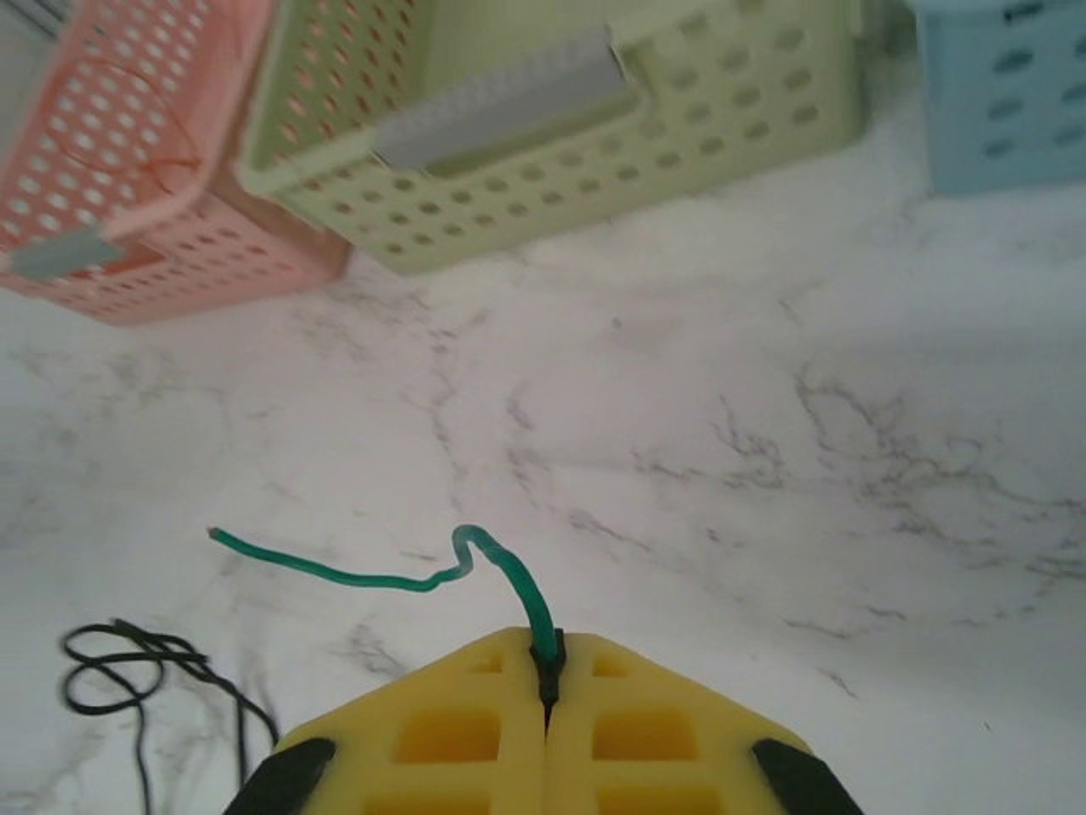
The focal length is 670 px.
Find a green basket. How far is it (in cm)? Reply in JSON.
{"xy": [443, 134], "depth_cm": 19.9}
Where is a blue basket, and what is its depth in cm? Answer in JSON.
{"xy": [1005, 63], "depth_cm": 14.8}
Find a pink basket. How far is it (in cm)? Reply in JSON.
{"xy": [129, 224], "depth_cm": 27.0}
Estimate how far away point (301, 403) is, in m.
0.308
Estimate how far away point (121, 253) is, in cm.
28.9
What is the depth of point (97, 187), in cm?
41.0
